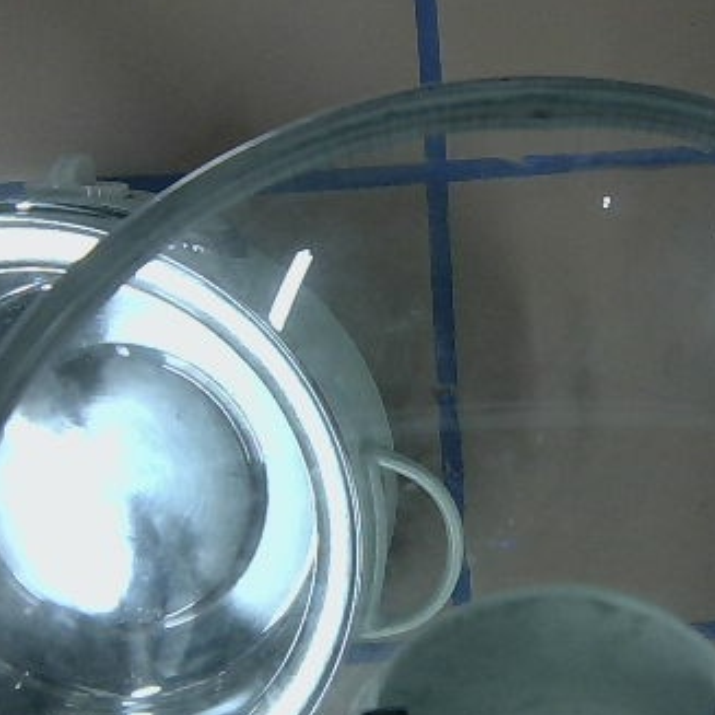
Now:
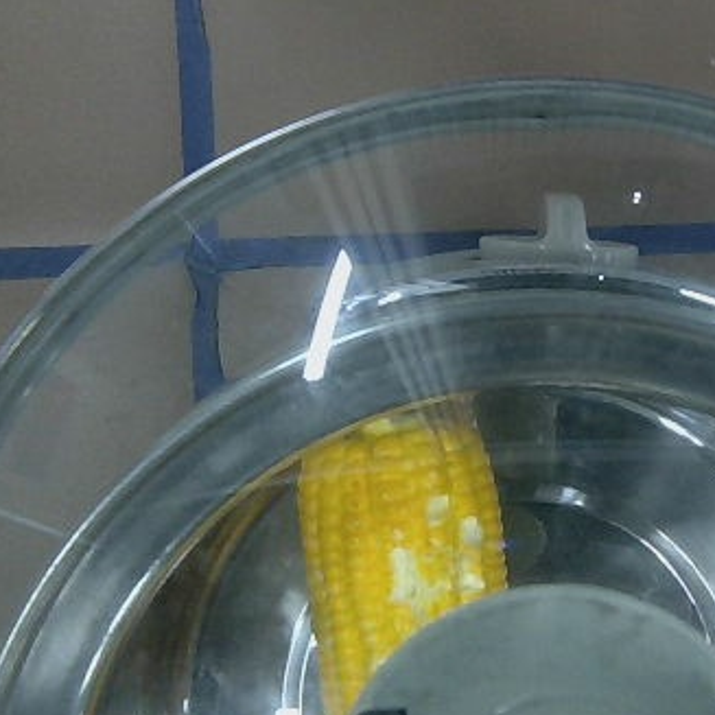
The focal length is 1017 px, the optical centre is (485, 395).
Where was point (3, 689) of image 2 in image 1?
out of view
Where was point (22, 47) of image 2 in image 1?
out of view
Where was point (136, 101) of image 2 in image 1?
out of view
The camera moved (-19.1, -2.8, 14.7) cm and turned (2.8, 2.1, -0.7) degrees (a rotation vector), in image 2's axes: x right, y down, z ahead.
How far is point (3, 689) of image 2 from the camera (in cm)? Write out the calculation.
Match in image 1: out of view, so can't triangulate
Depth ~ 19.5 cm
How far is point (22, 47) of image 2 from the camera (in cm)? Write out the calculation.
Match in image 1: out of view, so can't triangulate
Depth ~ 31.6 cm
